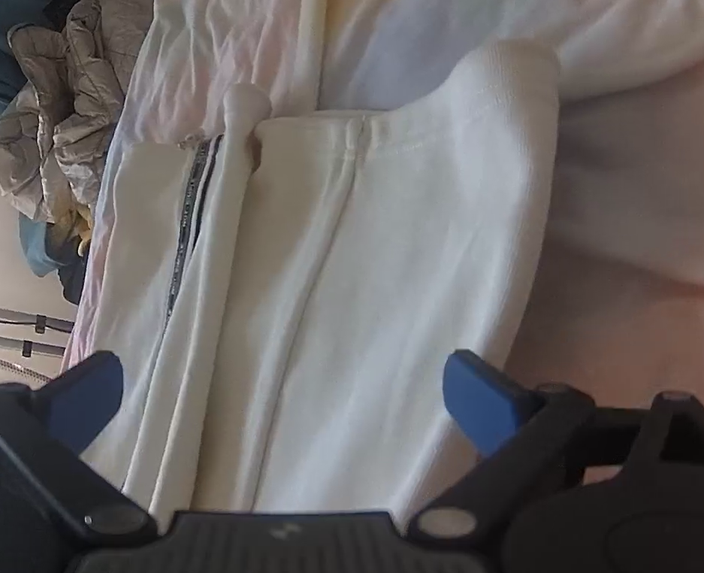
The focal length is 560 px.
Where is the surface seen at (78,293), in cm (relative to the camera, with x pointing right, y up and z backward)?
(-64.1, -2.8, -121.7)

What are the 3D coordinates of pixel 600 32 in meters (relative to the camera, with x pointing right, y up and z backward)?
(0.100, 0.094, -0.188)

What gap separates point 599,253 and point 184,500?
0.28 metres

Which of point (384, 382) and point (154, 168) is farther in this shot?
point (154, 168)

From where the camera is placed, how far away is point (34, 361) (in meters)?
1.60

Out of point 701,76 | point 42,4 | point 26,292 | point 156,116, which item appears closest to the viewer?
point 701,76

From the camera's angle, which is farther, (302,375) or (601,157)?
(302,375)

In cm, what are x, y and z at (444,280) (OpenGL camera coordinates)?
(3.4, 0.2, -20.5)

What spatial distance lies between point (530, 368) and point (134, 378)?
13.95 inches

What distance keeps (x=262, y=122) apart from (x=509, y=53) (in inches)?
7.68

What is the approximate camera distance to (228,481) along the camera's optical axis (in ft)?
1.00

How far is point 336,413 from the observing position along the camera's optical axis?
248 millimetres

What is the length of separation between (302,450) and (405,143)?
151 mm

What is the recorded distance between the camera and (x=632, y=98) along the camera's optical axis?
17.7cm

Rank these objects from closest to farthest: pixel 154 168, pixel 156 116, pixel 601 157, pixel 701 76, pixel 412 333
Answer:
pixel 701 76 < pixel 601 157 < pixel 412 333 < pixel 154 168 < pixel 156 116

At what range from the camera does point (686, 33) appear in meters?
0.16

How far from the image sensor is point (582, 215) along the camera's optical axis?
0.19m

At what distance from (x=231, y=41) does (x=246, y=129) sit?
145 millimetres

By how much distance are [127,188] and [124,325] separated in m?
0.12

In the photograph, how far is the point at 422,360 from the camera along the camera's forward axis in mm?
208

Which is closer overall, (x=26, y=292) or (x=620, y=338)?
(x=620, y=338)

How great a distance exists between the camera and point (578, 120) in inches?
7.65

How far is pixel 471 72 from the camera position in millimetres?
190
